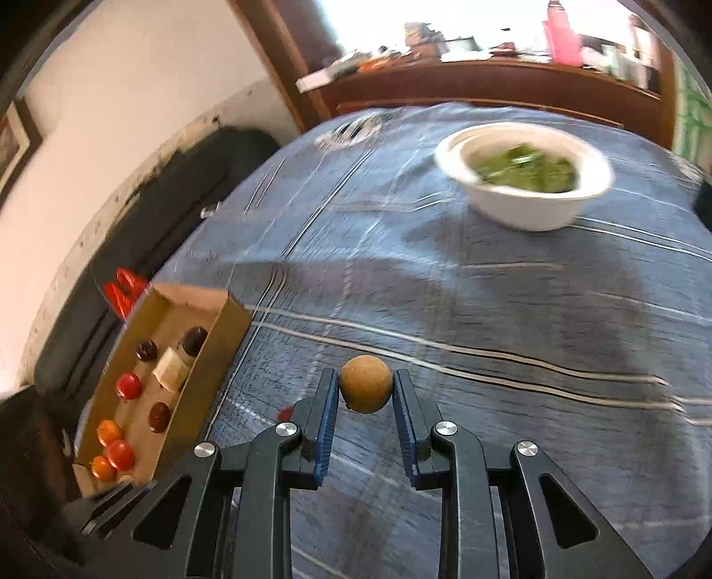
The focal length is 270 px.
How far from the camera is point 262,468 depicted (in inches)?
2.39

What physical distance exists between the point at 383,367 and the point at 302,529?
11.4cm

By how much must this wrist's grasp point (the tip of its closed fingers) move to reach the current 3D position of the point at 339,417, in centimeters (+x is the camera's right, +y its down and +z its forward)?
(-1.5, 3.1, 2.8)

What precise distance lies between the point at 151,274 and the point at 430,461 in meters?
1.236

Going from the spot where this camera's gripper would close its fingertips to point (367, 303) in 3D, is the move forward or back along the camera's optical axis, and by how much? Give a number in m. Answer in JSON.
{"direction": "forward", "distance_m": 0.070}

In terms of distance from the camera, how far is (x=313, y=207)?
311 millimetres

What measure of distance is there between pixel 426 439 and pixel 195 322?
28.0cm

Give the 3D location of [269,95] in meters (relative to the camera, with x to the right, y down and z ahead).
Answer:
(-0.517, -1.174, 1.122)

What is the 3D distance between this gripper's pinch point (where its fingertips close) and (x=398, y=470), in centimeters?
5.4

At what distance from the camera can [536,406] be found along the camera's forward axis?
11.9 centimetres

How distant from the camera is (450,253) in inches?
7.76

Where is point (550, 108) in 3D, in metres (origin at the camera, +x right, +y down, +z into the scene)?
(0.417, -0.441, 0.379)

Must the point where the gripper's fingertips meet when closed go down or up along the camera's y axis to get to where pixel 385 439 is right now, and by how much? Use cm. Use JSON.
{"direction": "down", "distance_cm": 3.8}

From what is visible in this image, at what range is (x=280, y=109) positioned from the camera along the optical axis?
1.184 metres

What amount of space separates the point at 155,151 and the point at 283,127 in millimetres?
706

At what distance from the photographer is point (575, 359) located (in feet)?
0.400

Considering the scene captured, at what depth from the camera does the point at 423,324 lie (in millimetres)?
172

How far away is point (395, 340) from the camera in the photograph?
17.4 cm

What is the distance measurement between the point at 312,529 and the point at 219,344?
0.155 meters

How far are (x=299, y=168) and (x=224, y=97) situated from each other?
122.8cm

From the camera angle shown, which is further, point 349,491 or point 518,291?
point 518,291

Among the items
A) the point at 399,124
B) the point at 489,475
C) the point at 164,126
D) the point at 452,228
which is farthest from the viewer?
the point at 164,126

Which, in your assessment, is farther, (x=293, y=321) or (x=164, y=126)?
(x=164, y=126)

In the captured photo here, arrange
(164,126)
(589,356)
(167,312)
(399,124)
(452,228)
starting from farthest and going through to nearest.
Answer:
1. (164,126)
2. (399,124)
3. (167,312)
4. (452,228)
5. (589,356)

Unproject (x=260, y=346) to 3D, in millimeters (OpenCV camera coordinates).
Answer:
(-84, 33, 211)

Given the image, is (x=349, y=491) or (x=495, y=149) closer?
(x=349, y=491)

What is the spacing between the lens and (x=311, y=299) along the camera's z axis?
0.734 feet
